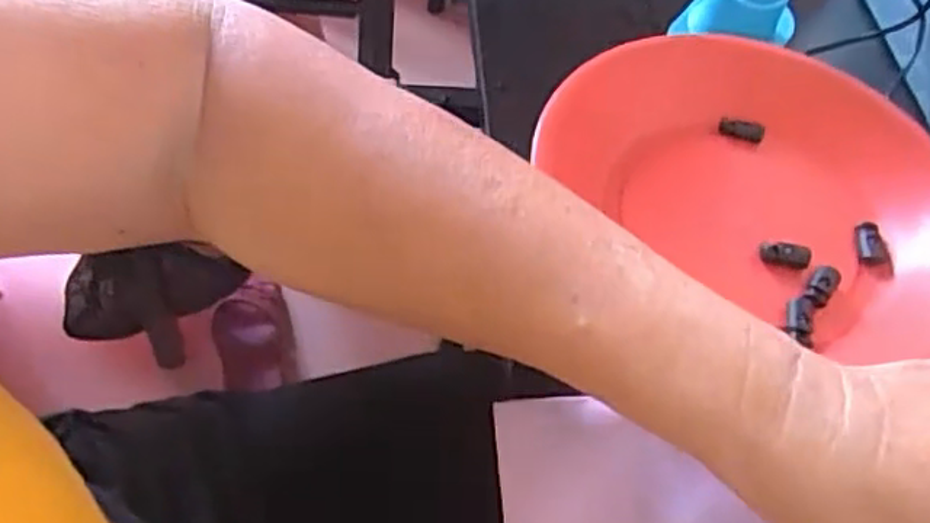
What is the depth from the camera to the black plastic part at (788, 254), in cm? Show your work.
Edge pixels: (758, 249), (811, 260)
Actual span across the line of sight: about 2.3 cm
Span in pixels = sqrt((811 - 758)^2 + (260 - 249)^2) = 54 px
Focal length: about 900 px
Depth = focal length * actual span / span in pixels = 900 * 2.3 / 54 = 38.3 cm
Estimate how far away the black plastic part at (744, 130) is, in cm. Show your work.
Edge pixels: (718, 124), (764, 135)
Actual span across the line of sight: about 2.4 cm
Span in pixels = sqrt((764 - 718)^2 + (135 - 124)^2) = 47 px
Depth = focal length * actual span / span in pixels = 900 * 2.4 / 47 = 46.0 cm
